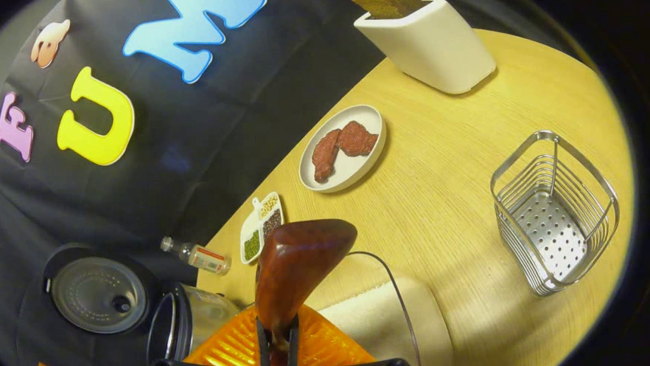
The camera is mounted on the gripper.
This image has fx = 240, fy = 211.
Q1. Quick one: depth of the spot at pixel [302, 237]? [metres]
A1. 0.075 meters

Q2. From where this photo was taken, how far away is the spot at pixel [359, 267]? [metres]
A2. 0.305 meters

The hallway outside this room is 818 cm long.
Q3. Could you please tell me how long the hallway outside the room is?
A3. 818 cm

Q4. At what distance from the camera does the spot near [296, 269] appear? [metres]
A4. 0.075 meters

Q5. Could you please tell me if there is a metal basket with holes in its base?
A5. Yes, there is a metal basket with holes in its base.

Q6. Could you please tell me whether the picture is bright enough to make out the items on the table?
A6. Yes, the table is well lit and its items are easy to make out, though the image is a little soft.

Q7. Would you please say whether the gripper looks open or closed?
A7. The gripper looks closed around a reddish-brown handle.

